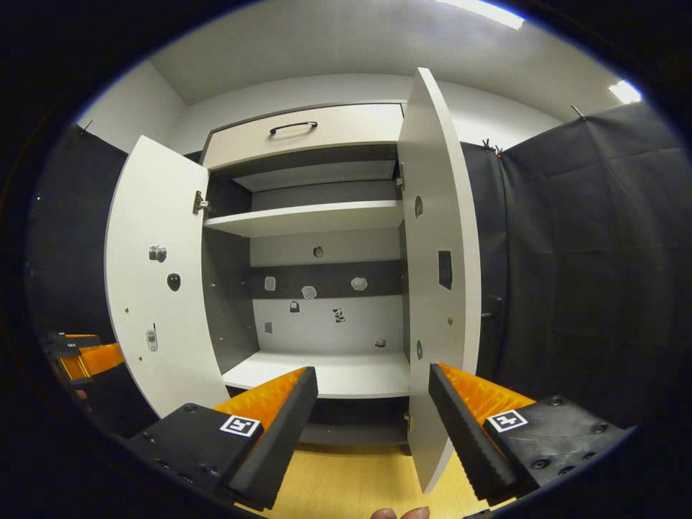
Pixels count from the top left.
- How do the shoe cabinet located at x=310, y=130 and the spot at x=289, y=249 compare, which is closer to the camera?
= shoe cabinet located at x=310, y=130
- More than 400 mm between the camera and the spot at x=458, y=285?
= No
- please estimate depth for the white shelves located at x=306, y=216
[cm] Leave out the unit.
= 50.8
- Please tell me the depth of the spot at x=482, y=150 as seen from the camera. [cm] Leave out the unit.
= 97.4
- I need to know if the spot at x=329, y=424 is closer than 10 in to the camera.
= No
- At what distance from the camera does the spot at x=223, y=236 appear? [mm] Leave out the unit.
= 590
